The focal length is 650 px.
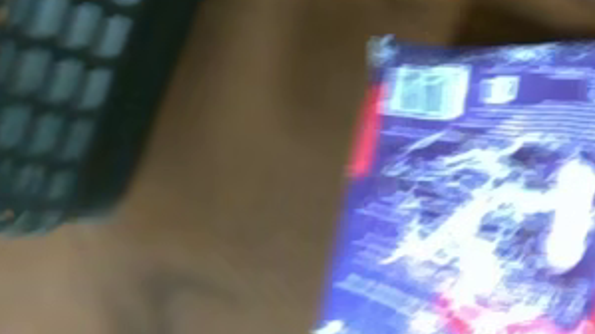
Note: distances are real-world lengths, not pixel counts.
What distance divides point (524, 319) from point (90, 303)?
0.370m

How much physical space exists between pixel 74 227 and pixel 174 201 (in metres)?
0.134

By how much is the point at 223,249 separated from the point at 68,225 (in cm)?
19.8

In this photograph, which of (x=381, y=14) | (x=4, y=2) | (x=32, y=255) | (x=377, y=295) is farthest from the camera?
(x=32, y=255)

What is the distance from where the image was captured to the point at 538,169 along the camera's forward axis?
0.191 metres

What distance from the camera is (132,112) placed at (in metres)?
0.454

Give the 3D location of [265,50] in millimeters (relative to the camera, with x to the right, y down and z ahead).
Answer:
(-19, -70, 392)

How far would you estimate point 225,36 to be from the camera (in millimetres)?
424

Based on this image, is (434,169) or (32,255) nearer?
(434,169)

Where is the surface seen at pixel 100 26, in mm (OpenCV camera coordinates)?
(-123, -88, 411)

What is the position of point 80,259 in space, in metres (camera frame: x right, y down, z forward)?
(-0.166, 0.071, 0.503)

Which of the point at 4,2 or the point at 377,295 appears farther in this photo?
the point at 4,2

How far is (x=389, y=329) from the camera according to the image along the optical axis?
0.733 feet

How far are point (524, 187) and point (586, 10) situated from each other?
104 mm

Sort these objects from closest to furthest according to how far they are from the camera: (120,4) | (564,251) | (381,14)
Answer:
(564,251)
(381,14)
(120,4)

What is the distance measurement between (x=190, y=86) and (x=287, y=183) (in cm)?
12.5

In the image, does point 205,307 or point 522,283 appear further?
point 205,307

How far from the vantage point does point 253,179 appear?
0.378 meters

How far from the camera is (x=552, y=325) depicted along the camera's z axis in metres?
0.183

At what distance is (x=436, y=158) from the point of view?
0.219 meters

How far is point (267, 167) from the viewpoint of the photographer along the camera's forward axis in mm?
371

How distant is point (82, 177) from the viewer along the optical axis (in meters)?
0.447

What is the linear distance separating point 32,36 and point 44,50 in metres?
0.011
